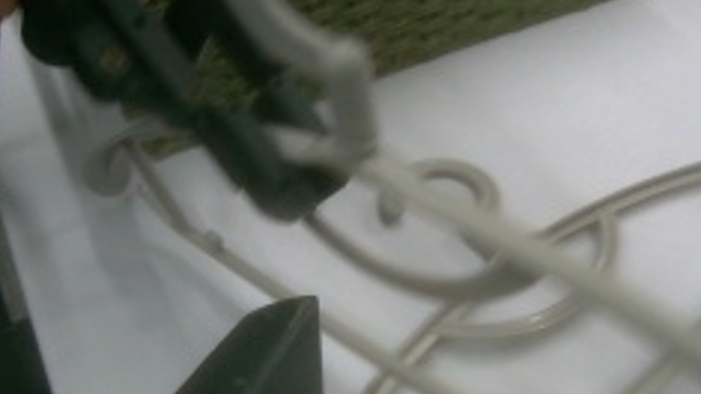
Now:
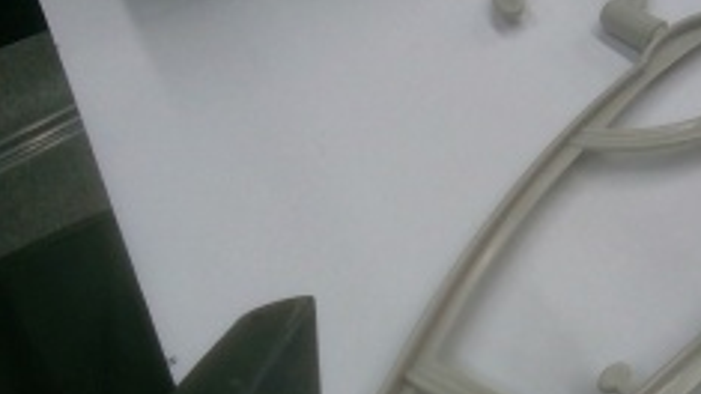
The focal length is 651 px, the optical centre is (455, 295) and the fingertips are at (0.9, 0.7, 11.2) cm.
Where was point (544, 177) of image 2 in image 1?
[408, 357]
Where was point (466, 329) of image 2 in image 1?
out of view
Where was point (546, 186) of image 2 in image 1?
[409, 364]
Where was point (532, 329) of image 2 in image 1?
out of view
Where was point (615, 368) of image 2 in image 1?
out of view
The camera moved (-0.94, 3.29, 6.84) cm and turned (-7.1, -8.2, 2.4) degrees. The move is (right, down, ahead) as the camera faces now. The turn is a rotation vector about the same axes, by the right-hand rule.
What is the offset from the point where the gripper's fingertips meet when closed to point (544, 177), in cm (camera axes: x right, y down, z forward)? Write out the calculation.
Same point in image 1: (408, 357)
Lens distortion: small
With the camera's turn undone = (408, 357) rotated by (7.1, 8.2, -2.4) degrees = (502, 276)
Shift in y = 276 - 177 = 99 px
Pixels from centre = 276 - 295 = -19 px
Depth = (focal length * move down - pixels from centre * move ahead) / shift = (651 * 3.29 - (-19) * 6.84) / 99 = (2141.79 - (-129.96)) / 99 = 2271.75 / 99 = 22.9 cm
Right of the camera = (x - centre x) * depth / focal length = (544 - 455) * 22.9 / 651 = 3.1 cm
Down from the camera = (y - centre y) * depth / focal length = (177 - 295) * 22.9 / 651 = -4.2 cm
Offset = (right, down, depth) - fingertips = (3.1, -4.2, 22.9) - (0.9, 0.7, 11.2) = (2.2, -4.9, 11.7) cm
Would the fingertips close on that exact spot? no
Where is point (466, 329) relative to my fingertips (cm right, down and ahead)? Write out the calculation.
Same point in image 1: out of view, so can't triangulate
Depth ≈ 21.1 cm
Right of the camera = (x - centre x) * depth / focal length = (466 - 455) * 21.1 / 651 = 0.4 cm
Down from the camera = (y - centre y) * depth / focal length = (329 - 295) * 21.1 / 651 = 1.1 cm
Offset = (right, down, depth) - fingertips = (0.4, 1.1, 21.1) - (0.9, 0.7, 11.2) = (-0.5, 0.4, 9.9) cm
Would the fingertips close on that exact spot? no
